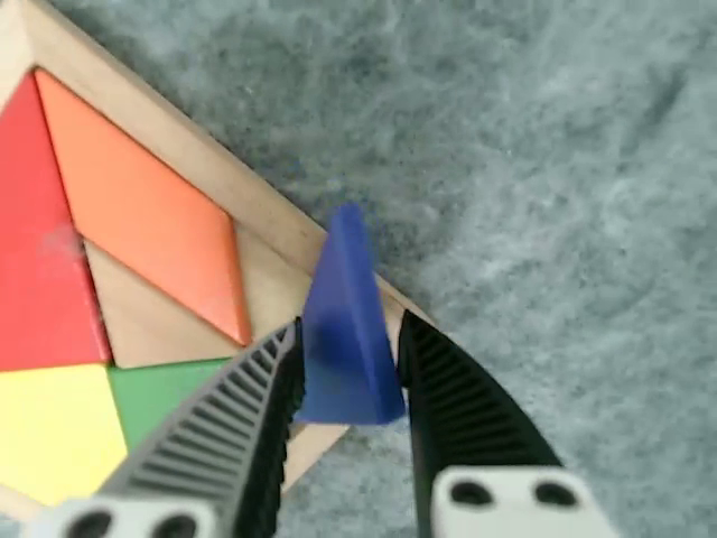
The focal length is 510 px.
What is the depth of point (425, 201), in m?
0.132
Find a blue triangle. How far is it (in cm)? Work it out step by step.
Location: (352, 378)
Edge pixels: (350, 424), (361, 213)
Span in pixels = √((361 − 350)² + (424 − 213)²) = 211 px
Actual span ≈ 5.0 cm
Depth = focal length × actual span ÷ span in pixels = 510 × 5.0 ÷ 211 = 12.1 cm
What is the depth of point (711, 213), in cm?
13.2
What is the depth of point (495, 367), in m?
0.149
